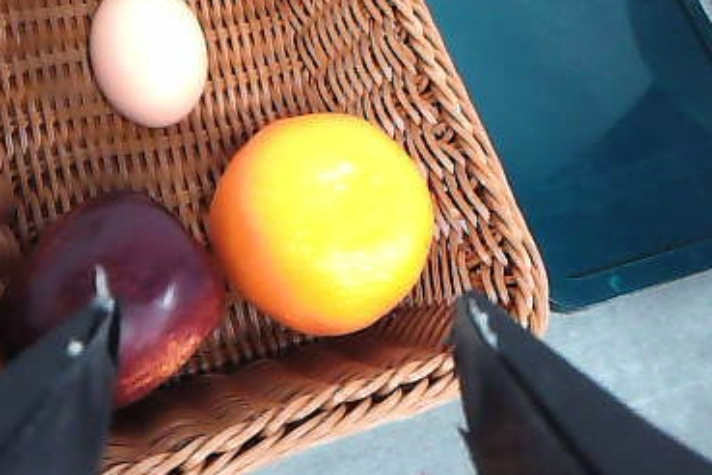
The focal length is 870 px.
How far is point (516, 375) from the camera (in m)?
0.10
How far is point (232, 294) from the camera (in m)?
0.32
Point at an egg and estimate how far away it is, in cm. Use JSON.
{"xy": [145, 39], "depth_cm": 32.0}
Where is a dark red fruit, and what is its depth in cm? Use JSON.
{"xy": [163, 277], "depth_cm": 26.3}
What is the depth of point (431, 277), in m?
0.32
